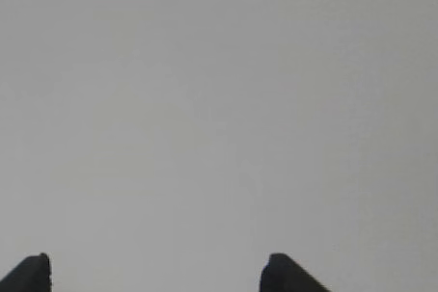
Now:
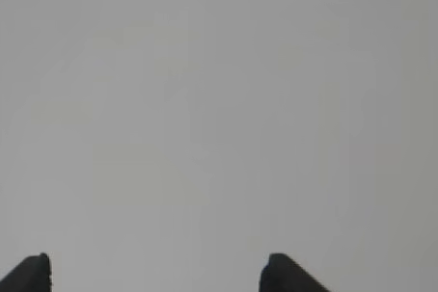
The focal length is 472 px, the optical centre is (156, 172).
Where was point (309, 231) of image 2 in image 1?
[286, 154]
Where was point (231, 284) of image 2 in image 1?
[201, 219]
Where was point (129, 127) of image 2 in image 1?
[79, 44]
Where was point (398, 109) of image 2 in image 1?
[386, 3]
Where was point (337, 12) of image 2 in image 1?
out of view
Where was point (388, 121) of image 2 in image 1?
[374, 19]
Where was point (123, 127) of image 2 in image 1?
[71, 45]
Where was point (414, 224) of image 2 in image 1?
[400, 137]
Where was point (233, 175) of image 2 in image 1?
[201, 95]
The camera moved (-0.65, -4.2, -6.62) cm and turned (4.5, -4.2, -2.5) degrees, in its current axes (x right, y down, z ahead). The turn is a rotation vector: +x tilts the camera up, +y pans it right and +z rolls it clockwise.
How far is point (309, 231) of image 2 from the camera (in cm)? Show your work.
Match in image 1: (286, 154)
Lens distortion: small
Corrected for the turn = (286, 154) rotated by (-4.5, 4.2, 2.5) degrees = (324, 198)
Disparity in y = 198 − 231 = -33 px
Pixels from centre = 198 − 172 = 26 px
Depth = (focal length × move down − pixels from centre × move ahead) / disparity = (472 × (-4.2) − 26 × (-6.62)) / (-33) = (-1982.4 − (-172.12)) / (-33) = -1810.28 / (-33) = 54.9 cm
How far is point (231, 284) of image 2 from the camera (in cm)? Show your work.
Match in image 1: (201, 219)
Lens distortion: small
Corrected for the turn = (201, 219) rotated by (-4.5, 4.2, 2.5) degrees = (234, 260)
Disparity in y = 260 − 284 = -24 px
Pixels from centre = 260 − 172 = 88 px
Depth = (focal length × move down − pixels from centre × move ahead) / disparity = (472 × (-4.2) − 88 × (-6.62)) / (-24) = (-1982.4 − (-582.56)) / (-24) = -1399.84 / (-24) = 58.3 cm
